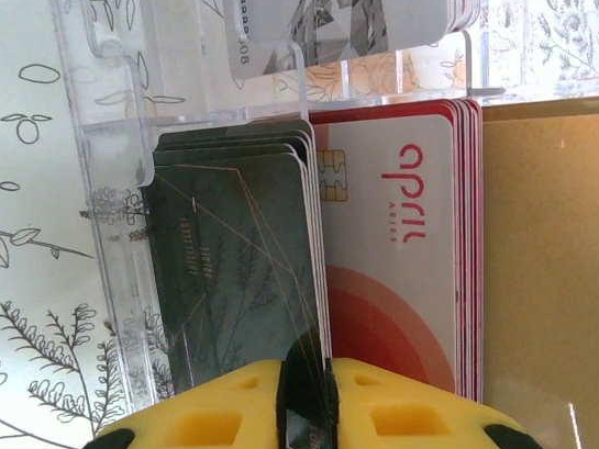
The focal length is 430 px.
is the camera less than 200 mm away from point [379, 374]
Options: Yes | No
Yes
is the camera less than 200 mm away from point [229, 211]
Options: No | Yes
Yes
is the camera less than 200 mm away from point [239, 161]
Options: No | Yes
Yes
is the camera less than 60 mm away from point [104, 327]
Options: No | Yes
No
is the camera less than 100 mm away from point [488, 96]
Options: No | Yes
No
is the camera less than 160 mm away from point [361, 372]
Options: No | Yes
Yes
